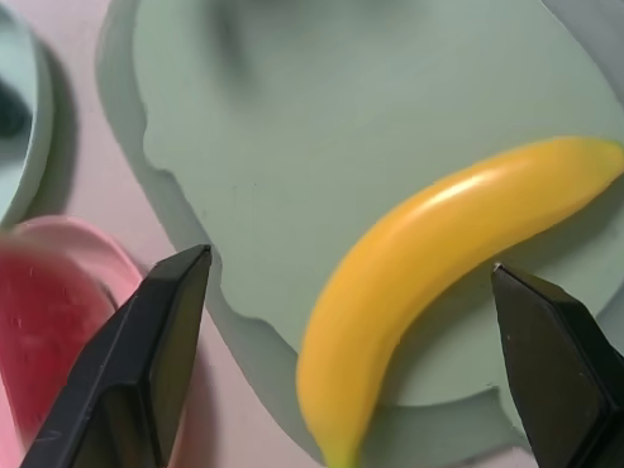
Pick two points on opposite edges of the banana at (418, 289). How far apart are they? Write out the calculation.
Physical span ~ 12.4 cm
Edges: (304, 419), (550, 139)
Span in the image = sqrt((550 - 304)**2 + (419 - 139)**2) = 373 px
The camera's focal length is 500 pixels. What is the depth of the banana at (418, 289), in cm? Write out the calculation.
Distance = focal length * physical span / span in the image = 500 * 12.4 / 373 = 16.6 cm
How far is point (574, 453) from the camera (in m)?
0.09
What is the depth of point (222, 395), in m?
0.23
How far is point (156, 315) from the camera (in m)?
0.09
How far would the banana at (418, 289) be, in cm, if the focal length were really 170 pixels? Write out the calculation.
Distance = focal length * physical span / span in the image = 170 * 12.4 / 373 = 5.7 cm
